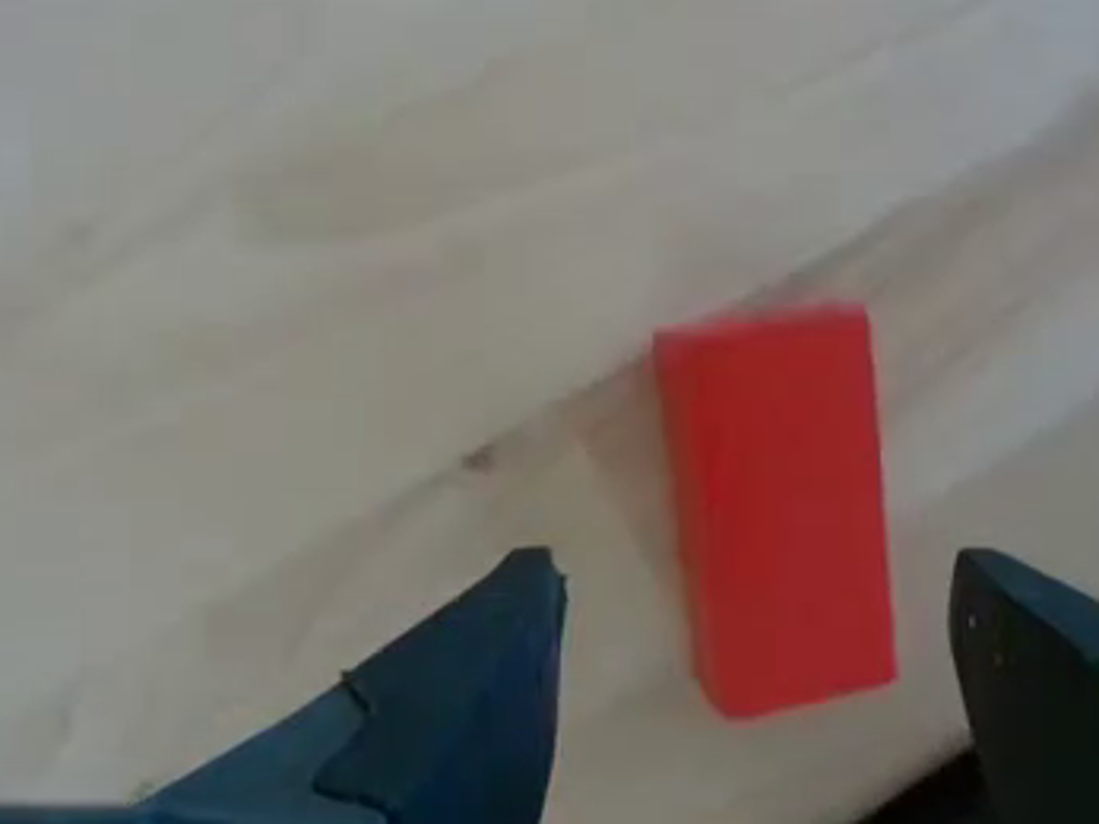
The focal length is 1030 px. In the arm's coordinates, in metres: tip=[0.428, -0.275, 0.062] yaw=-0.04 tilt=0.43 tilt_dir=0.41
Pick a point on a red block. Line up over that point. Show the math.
Red block: pixel (777, 505)
Spot straight below the gripper: (570, 490)
Offset right in the image ≈ 0.028 m
Offset up in the image ≈ -0.001 m
Image right, in the arm's axes = (cos(yaw), sin(yaw)) = (cos(-0.04), sin(-0.04)) = (0.999, -0.040)
Image up, in the arm's axes = (-sin(yaw), cos(yaw)) = (0.040, 0.999)
Move = offset right * image right + offset up * image up = 0.028 * (0.999, -0.040) + (-0.001) * (0.040, 0.999) = (0.028, -0.002) m
New position = tip + move = (0.428, -0.275) + (0.028, -0.002) = (0.456, -0.277) m
Distance to move = sqrt(0.028^2 + (-0.002)^2) = 0.028 m
Lined up before the move (within 0.02 m)? 0.028 >= 0.02, so no
